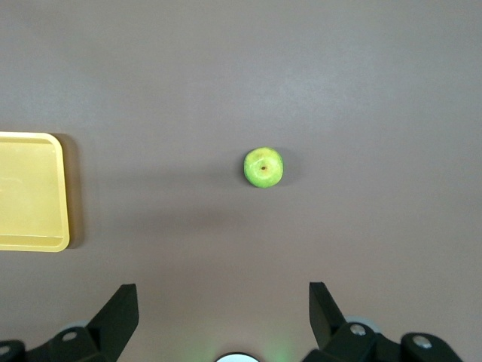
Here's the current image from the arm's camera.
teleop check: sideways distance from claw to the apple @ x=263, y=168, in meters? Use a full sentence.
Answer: The lateral offset of the apple @ x=263, y=168 from the gripper fingertips is 0.055 m to the right.
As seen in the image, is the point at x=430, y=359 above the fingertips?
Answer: No.
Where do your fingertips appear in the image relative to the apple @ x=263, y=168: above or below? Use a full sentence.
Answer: The fingertips appear below the apple @ x=263, y=168 in the image.
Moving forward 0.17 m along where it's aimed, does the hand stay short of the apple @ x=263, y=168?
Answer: Yes
